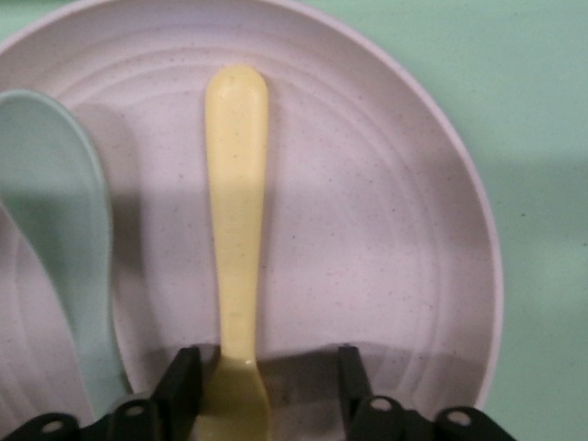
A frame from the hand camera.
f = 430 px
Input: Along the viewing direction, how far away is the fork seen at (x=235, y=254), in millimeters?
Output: The camera is 147 mm from the fork seen at (x=235, y=254).
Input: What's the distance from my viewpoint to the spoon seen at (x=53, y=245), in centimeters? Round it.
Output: Its depth is about 14 cm.
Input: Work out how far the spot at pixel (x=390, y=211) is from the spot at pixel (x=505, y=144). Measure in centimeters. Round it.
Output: Estimated: 5 cm.
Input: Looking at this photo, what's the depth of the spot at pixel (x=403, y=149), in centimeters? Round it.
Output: The spot at pixel (x=403, y=149) sits about 14 cm away.
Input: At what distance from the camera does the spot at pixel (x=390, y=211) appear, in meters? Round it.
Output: The depth is 0.15 m.
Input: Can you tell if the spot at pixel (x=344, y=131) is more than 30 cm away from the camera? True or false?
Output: false
